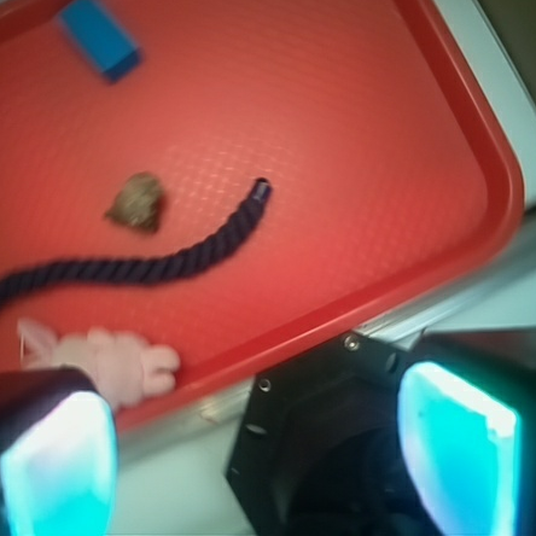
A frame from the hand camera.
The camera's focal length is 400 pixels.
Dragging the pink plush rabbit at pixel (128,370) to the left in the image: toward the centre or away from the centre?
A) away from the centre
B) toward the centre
A) away from the centre
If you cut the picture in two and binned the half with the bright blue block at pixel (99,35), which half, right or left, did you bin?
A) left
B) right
A) left
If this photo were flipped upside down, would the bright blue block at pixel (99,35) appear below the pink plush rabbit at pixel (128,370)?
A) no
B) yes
B) yes
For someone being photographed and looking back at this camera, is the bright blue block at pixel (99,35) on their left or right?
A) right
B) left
A) right
